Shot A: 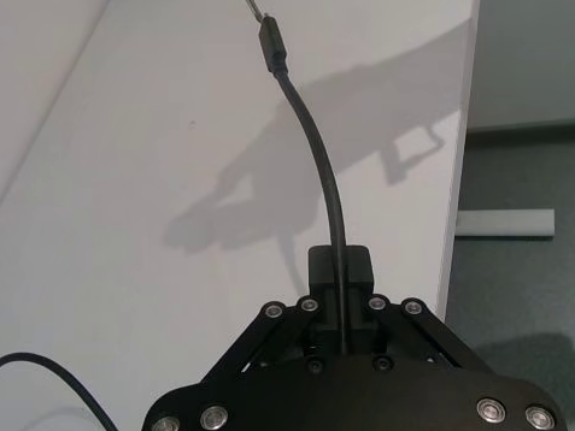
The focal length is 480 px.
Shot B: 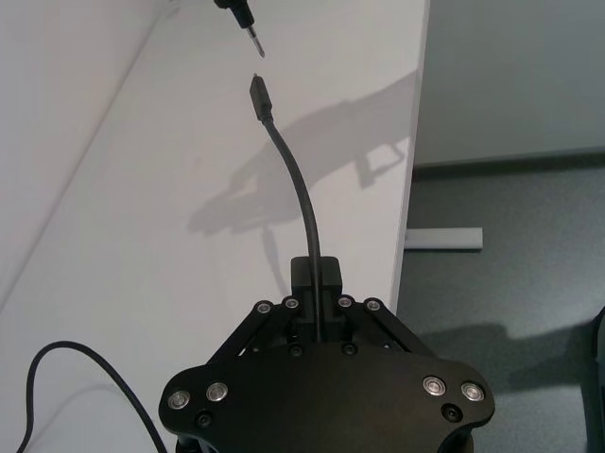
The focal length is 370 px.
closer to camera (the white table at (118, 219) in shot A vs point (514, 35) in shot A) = the white table at (118, 219) in shot A
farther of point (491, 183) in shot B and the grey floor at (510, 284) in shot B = point (491, 183) in shot B
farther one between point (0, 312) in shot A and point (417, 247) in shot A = point (0, 312) in shot A
